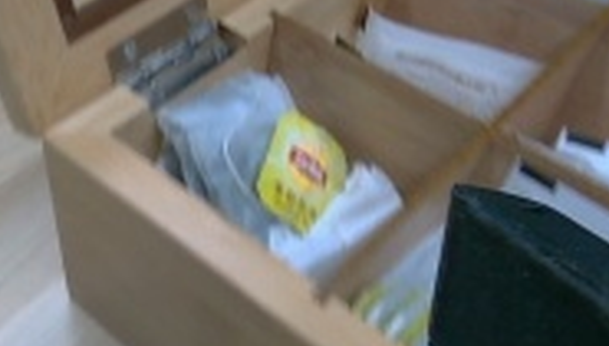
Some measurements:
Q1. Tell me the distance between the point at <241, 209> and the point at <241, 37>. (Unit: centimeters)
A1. 5.2

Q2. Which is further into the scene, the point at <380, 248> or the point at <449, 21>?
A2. point at <449, 21>

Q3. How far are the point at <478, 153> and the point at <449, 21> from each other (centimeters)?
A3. 8.8

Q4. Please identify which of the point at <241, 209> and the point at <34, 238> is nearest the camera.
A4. point at <241, 209>

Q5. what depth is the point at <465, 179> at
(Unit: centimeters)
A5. 19.4

